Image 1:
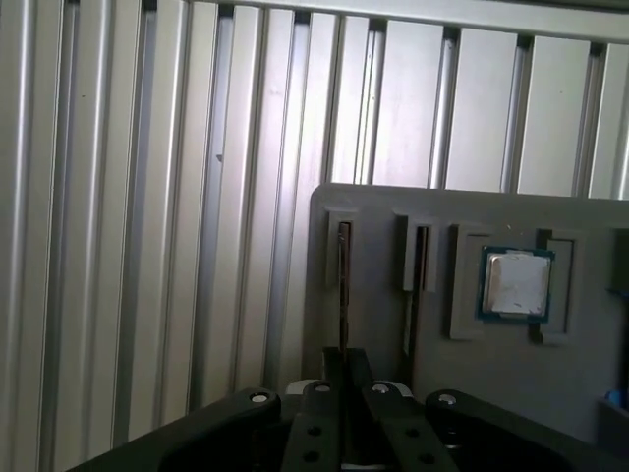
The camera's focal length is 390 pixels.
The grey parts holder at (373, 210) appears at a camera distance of 19.5 centimeters.
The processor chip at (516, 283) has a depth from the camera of 18.8 centimeters.
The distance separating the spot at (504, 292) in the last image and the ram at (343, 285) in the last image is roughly 7.9 centimeters.
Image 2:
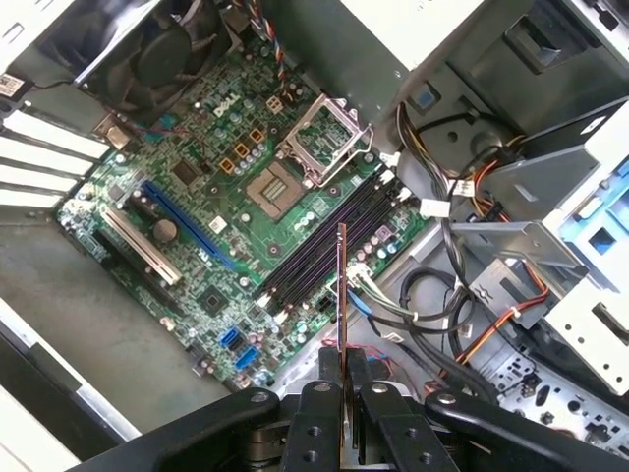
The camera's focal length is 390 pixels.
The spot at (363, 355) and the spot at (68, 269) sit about 26.9 centimeters from each other.
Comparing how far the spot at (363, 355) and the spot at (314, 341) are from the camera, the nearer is the spot at (363, 355).
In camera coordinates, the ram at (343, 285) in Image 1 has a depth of 19.0 centimeters.
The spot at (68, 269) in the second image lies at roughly 31.1 centimeters from the camera.
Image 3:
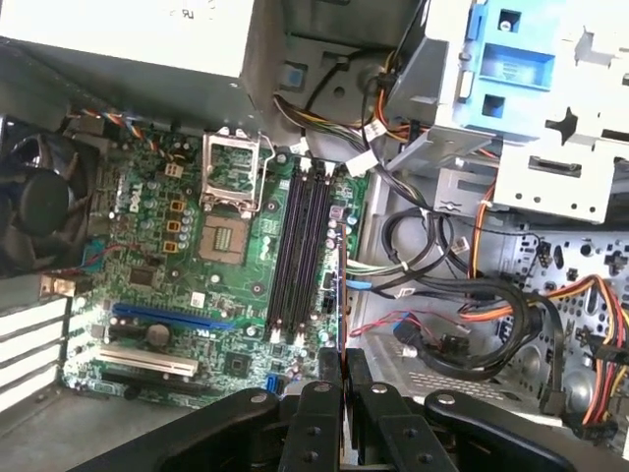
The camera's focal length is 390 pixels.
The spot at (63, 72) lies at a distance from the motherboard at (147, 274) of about 17.2 centimeters.
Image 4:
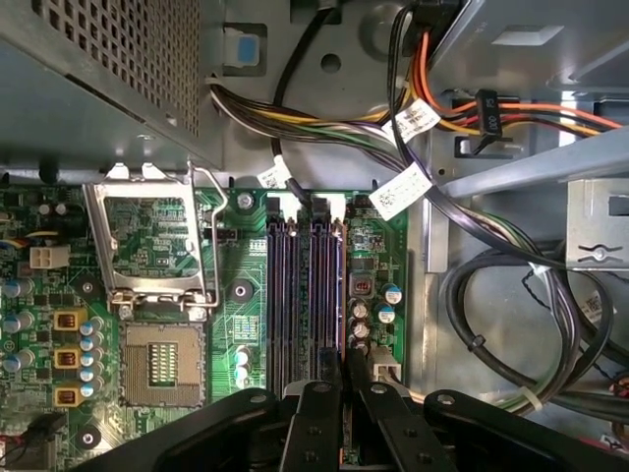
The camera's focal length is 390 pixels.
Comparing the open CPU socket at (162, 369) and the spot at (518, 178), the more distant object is the open CPU socket at (162, 369).
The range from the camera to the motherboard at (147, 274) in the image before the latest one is 34.8 centimeters.
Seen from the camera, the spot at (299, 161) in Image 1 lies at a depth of 20.3 centimeters.
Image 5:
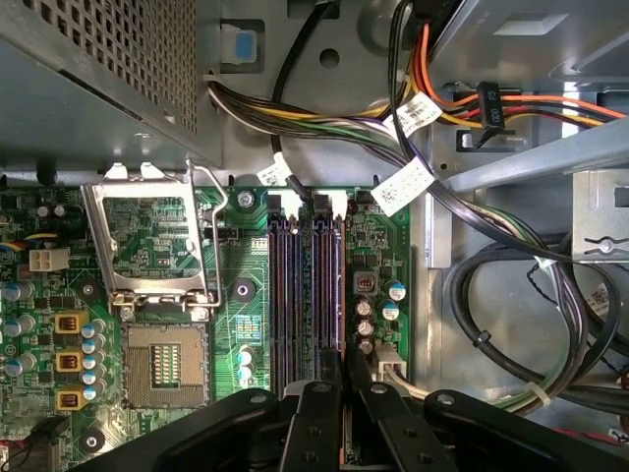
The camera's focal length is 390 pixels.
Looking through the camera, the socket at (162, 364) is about 18.8 centimeters away.
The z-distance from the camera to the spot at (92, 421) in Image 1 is 20.8 centimeters.
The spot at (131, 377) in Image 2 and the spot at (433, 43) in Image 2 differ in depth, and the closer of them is the spot at (433, 43) in Image 2.
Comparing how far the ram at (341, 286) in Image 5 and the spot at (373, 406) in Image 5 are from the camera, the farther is the ram at (341, 286) in Image 5.
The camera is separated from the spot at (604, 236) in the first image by 19.9 centimeters.
